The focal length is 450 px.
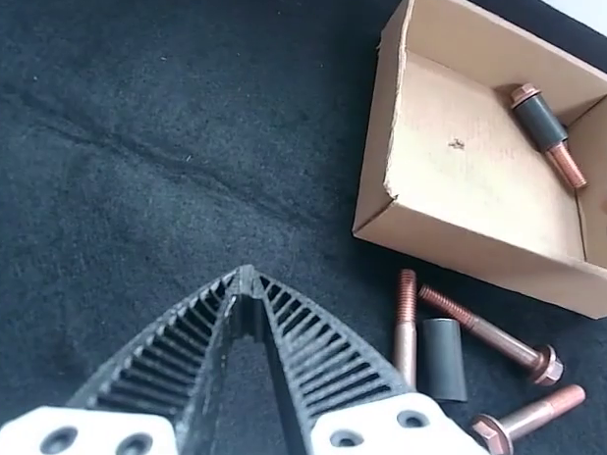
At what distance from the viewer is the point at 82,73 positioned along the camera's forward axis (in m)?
0.23

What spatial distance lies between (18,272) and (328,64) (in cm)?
21.8

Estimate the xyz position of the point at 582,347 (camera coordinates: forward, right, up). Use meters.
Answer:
(0.262, 0.160, -0.069)

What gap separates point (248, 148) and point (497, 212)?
153 mm

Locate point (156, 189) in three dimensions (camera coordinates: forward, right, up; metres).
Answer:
(0.216, -0.072, 0.018)

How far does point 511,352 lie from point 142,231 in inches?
7.53

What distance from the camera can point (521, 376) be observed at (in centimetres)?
23.9

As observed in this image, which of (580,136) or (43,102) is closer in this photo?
(43,102)

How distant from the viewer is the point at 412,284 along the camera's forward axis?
23.3cm

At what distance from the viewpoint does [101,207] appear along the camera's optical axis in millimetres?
203

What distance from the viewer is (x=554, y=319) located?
0.27 meters

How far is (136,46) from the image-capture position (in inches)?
9.86

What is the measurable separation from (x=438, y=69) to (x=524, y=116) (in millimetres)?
66

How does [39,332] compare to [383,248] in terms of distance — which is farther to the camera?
[383,248]

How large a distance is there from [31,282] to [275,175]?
127 millimetres

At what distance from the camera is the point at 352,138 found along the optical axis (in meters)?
0.28

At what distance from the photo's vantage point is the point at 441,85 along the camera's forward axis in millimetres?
303

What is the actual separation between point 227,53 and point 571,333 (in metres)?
0.26

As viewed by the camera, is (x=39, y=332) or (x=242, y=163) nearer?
(x=39, y=332)

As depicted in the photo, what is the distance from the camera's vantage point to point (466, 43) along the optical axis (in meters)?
0.29

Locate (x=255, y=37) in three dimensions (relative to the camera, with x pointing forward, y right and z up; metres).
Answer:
(0.286, -0.031, 0.122)
